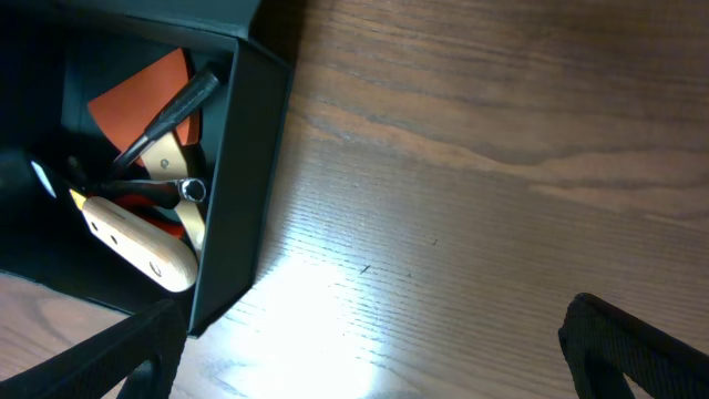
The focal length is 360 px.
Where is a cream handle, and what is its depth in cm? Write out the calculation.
Pixel: (156, 253)
Edge pixels: (127, 259), (151, 225)
Span in the image = √((151 - 127)² + (259 - 225)²) = 42 px
Actual span ≈ 2.6 cm
Depth = focal length · actual span / span in the image = 360 · 2.6 / 42 = 22.3 cm
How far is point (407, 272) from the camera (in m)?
0.277
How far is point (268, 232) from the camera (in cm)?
29.2
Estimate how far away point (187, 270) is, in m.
0.217
